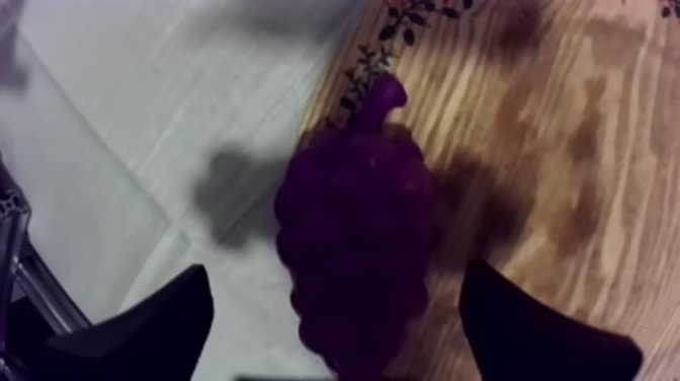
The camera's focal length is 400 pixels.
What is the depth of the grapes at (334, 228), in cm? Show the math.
Real size ≈ 5.6 cm
Endpoints: (279, 230), (433, 225)
Size in pixels = √((433 − 279)² + (230 − 225)²) = 154 px
Distance from the camera = focal length × real size ÷ size in pixels = 400 × 5.6 ÷ 154 = 14.5 cm
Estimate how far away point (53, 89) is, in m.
0.208
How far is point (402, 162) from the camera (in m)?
0.132
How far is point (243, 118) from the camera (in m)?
0.188
